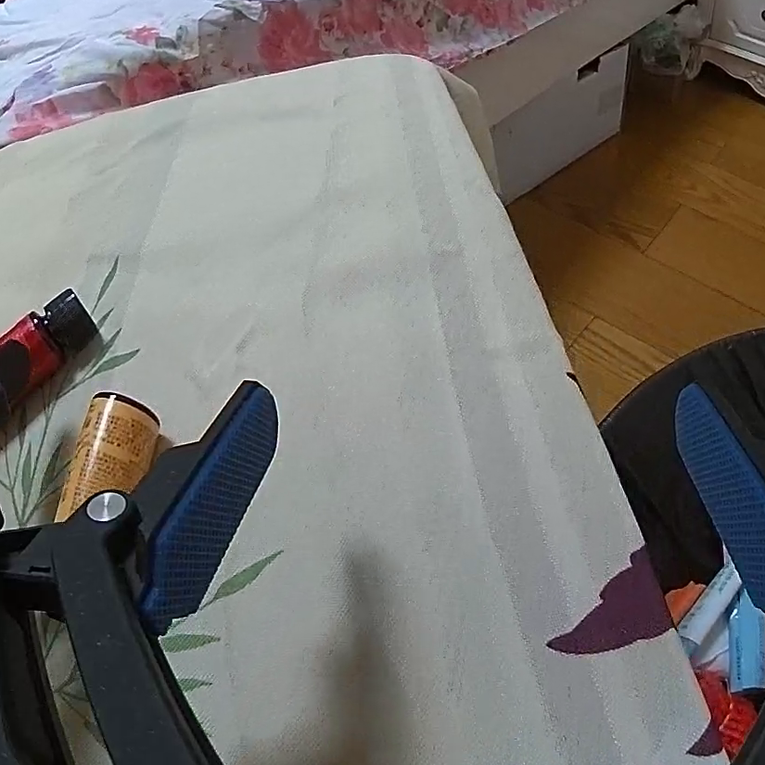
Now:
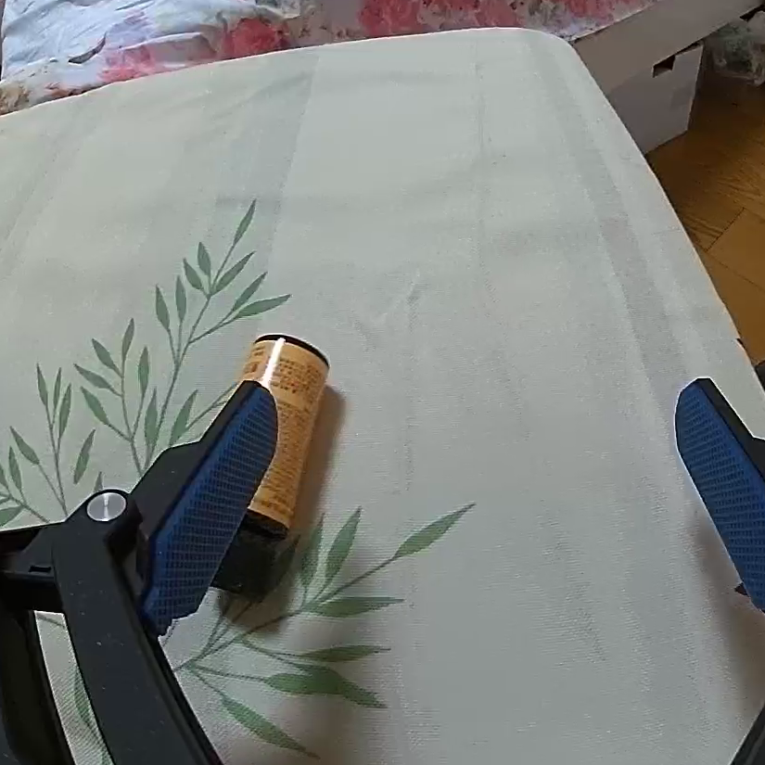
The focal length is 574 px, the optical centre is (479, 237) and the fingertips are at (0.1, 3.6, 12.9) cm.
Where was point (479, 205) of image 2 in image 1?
[317, 245]
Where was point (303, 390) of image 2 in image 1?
[128, 444]
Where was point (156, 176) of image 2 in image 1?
[46, 233]
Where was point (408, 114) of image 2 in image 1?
[264, 158]
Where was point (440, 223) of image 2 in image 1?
[277, 269]
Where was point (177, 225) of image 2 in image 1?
[58, 282]
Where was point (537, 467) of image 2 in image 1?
[344, 513]
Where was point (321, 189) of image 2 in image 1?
[178, 239]
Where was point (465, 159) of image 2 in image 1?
[310, 198]
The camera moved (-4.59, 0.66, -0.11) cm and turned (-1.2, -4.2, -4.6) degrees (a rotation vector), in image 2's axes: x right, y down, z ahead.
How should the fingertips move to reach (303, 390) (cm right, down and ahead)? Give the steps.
In image 1: (128, 444)
Lens distortion: too large to triangulate
Depth by eye ≈ 14.1 cm
Right of the camera ≈ -4.6 cm
Down from the camera ≈ 4.0 cm
Offset = (right, down, depth) - fingertips = (-4.6, 4.0, 14.1) - (0.1, 3.6, 12.9) = (-4.7, 0.4, 1.2) cm
Between the fingers? maybe
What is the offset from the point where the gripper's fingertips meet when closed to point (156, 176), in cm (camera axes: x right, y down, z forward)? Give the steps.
In image 1: (46, 233)
Lens distortion: too large to triangulate
Depth by eye ≈ 24.0 cm
Right of the camera ≈ -15.3 cm
Down from the camera ≈ -2.9 cm
Offset = (right, down, depth) - fingertips = (-15.3, -2.9, 24.0) - (0.1, 3.6, 12.9) = (-15.4, -6.5, 11.1) cm
Between the fingers? no
